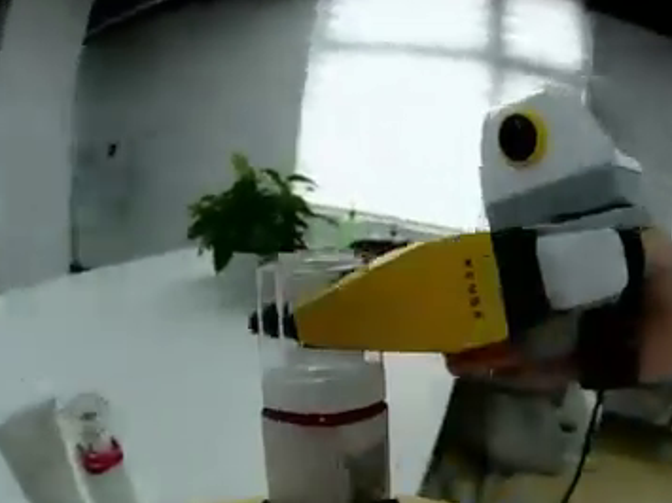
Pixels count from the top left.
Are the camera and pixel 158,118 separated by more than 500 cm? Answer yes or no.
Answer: no
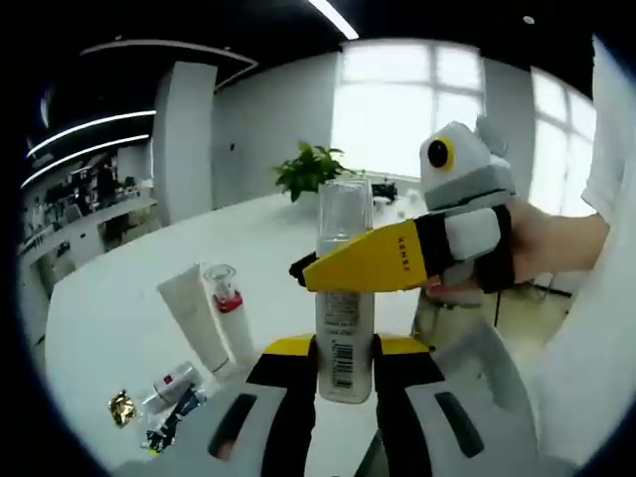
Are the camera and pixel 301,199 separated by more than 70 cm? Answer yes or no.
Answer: yes
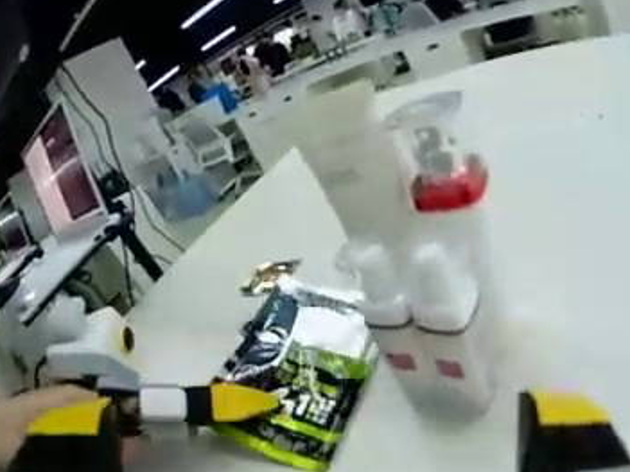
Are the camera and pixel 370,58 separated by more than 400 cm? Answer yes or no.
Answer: no
